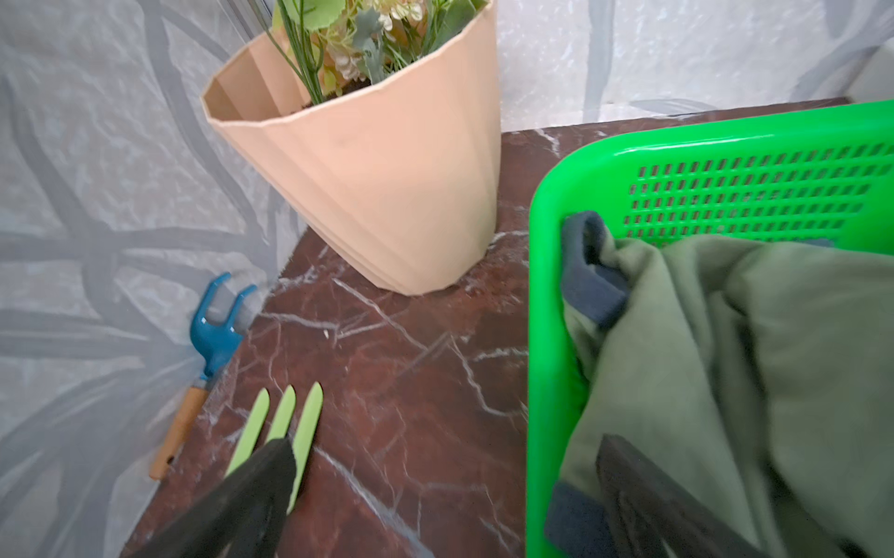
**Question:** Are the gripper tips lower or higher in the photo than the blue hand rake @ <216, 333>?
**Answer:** lower

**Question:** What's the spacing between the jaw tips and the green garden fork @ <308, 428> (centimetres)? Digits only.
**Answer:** 20.0

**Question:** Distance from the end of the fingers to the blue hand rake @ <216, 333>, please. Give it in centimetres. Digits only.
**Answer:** 36.4

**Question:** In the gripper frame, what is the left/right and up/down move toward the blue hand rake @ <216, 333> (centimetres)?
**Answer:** left by 25.8; down by 12.3

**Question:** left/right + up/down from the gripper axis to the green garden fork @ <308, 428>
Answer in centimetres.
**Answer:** left by 10.9; down by 12.6

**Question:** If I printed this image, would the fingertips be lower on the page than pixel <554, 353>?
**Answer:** yes

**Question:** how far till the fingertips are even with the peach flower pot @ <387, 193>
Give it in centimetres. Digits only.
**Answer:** 12.3

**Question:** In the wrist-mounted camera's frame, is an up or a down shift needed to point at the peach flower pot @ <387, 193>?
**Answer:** up

